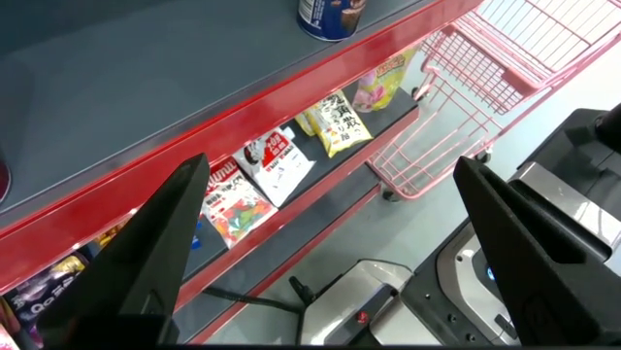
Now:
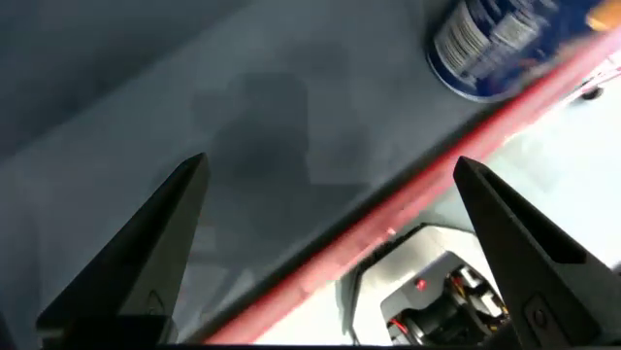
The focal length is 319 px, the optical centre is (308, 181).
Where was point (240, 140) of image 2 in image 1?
[180, 50]
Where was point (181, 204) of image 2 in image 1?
on the gripper
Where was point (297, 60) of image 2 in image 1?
[219, 18]
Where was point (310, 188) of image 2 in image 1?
[224, 73]
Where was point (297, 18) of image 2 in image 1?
[220, 0]
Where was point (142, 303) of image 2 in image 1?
on the gripper
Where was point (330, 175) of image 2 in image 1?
[237, 68]
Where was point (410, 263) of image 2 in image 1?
[351, 298]
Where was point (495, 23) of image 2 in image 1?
out of view
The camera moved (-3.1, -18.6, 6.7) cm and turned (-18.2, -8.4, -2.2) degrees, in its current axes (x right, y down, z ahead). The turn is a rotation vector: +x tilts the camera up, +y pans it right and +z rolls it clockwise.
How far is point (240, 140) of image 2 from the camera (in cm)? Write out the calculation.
Same point in image 1: (180, 50)
Lens distortion: small
With the camera's turn undone = (180, 50) rotated by (18.2, 8.4, 2.2) degrees = (219, -85)
Shift in y = -85 - 140 = -225 px
Pixels from centre = -85 - 181 = -266 px
Depth = (focal length × move down - pixels from centre × move ahead) / shift = (319 × (-18.6) - (-266) × 6.7) / (-225) = (-5933.4 - (-1782.2)) / (-225) = -4151.2 / (-225) = 18.4 cm
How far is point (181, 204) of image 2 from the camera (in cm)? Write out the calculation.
Same point in image 1: it moves with the camera, so can't triangulate
Estimated depth ≈ 9.8 cm
